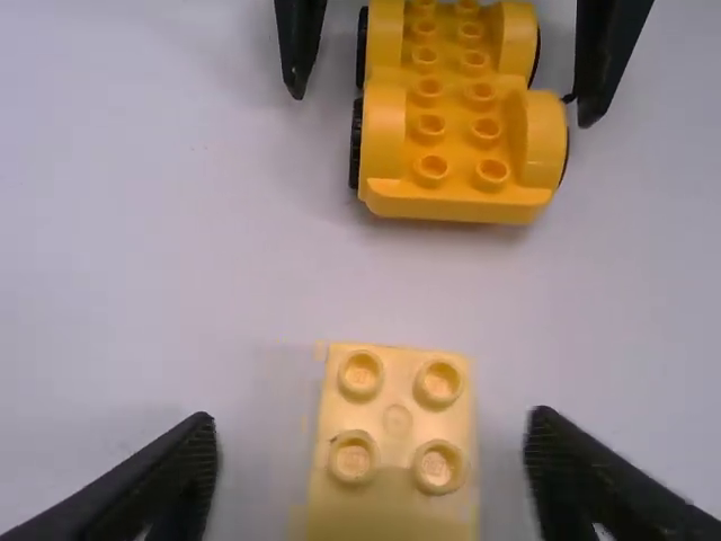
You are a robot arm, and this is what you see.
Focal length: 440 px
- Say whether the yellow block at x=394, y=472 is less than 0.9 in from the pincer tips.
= yes
